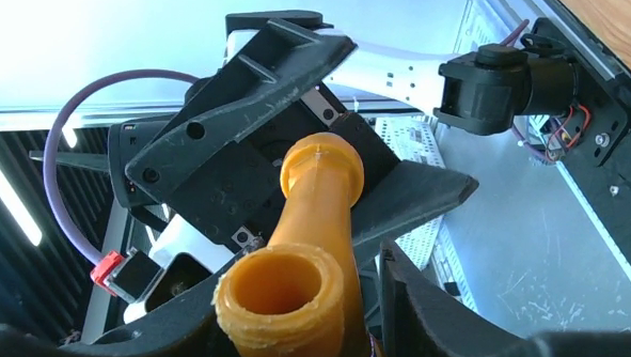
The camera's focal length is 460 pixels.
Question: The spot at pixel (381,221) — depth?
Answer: 8.1 in.

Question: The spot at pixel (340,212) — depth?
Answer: 4.8 in.

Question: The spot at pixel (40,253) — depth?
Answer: 135.5 in.

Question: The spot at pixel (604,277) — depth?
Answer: 18.0 in.

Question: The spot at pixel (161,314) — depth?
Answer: 3.5 in.

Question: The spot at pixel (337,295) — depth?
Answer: 3.4 in.

